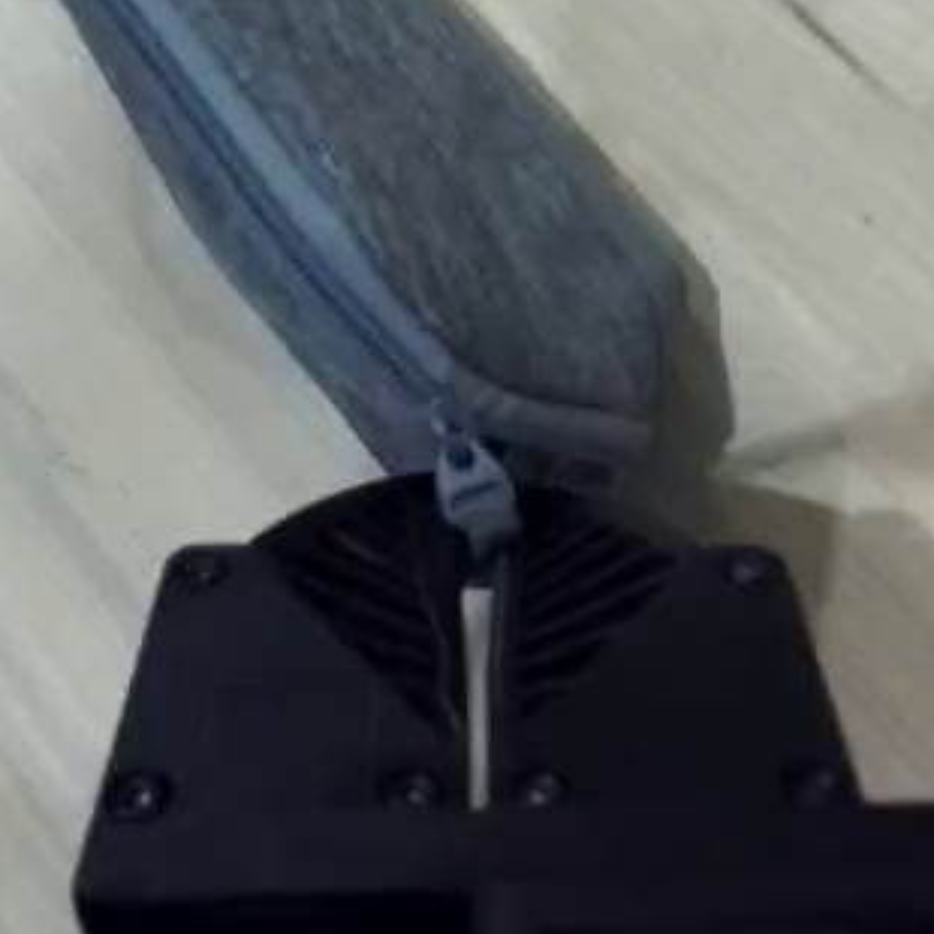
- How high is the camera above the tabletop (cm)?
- 26.4cm
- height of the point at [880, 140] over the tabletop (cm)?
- 0.0cm
